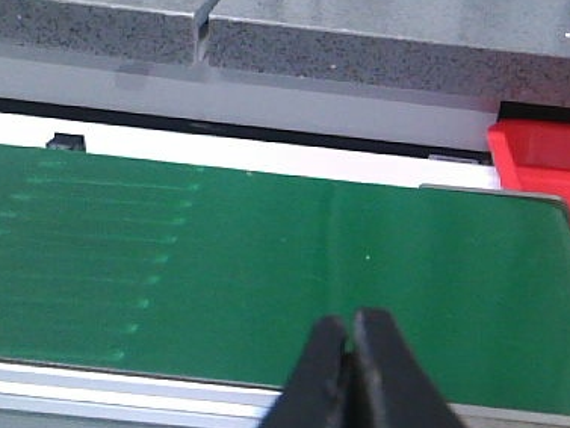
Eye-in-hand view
* **nearest pick (the spot at (401,126), the spot at (316,207)):** the spot at (316,207)
* **estimated depth of the spot at (291,295):** 291 mm
* **depth reading for the spot at (21,229):** 323 mm
* **the spot at (303,158) z distance from camera:** 538 mm
* **real distance the spot at (316,207) to the spot at (291,295):** 66 mm
* **the spot at (306,56) range from camera:** 512 mm
* **depth at the spot at (100,194):** 347 mm
